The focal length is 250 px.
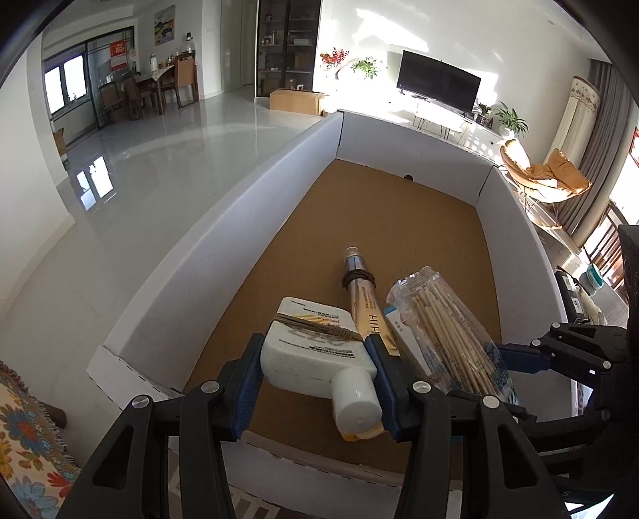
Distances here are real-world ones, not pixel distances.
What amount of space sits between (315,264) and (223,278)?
10.1cm

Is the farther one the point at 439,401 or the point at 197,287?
the point at 197,287

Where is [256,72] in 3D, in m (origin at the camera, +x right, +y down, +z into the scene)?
(-0.713, -2.596, 2.264)

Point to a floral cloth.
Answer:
[28, 435]

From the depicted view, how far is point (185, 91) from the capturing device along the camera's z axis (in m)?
2.60

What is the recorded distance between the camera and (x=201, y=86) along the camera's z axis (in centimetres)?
269.6

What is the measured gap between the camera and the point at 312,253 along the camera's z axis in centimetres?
26.5

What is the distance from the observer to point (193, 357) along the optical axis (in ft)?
0.56

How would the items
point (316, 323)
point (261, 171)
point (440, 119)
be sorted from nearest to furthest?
1. point (316, 323)
2. point (261, 171)
3. point (440, 119)

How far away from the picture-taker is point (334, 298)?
9.15 inches

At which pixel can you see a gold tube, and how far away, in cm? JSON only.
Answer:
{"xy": [364, 296], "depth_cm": 18.8}

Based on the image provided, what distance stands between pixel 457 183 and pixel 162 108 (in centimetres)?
406.9

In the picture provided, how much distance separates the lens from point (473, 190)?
34.6 cm

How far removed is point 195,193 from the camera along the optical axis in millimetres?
1364

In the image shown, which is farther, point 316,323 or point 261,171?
point 261,171

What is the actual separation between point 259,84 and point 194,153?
5.315 feet

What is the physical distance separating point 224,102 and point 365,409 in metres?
3.84

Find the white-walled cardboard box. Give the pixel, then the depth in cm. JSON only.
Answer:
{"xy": [192, 256], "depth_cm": 13.9}

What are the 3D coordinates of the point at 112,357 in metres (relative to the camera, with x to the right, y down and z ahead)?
(-0.101, 0.040, 0.088)

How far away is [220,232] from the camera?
6.40 inches

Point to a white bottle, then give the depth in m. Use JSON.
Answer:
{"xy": [316, 351], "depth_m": 0.094}
